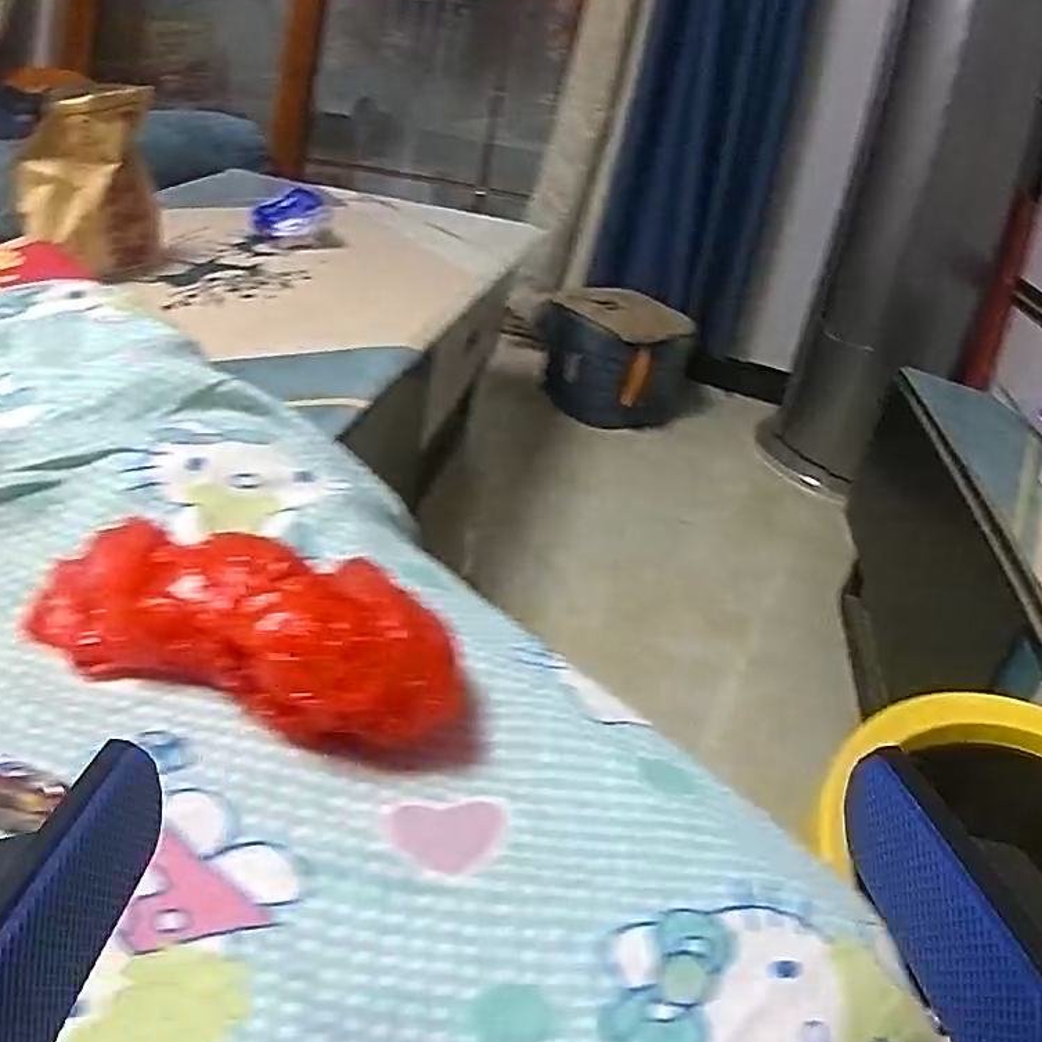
[request] If the dark stool near (x=616, y=353) is struck on the side facing toward the blue wrapper near (x=291, y=215), which way does it get knocked from the camera's view, right or left?
[reply] right
[request] Is the horizontal gap from the crumpled red plastic bag near (x=256, y=630) to the left edge bigger than half the image width?
[reply] no
[request] If the blue wrapper near (x=291, y=215) and the dark stool near (x=616, y=353) were lined up directly in front of the lens without changing how far each is from it, which would be at least partly hidden, the blue wrapper near (x=291, y=215) or the dark stool near (x=616, y=353)?
[reply] the dark stool
[request] From the camera's view, does putting your hand on the left side of the dark stool near (x=616, y=353) and pushing move the dark stool near (x=616, y=353) toward the blue wrapper near (x=291, y=215)?
[reply] no
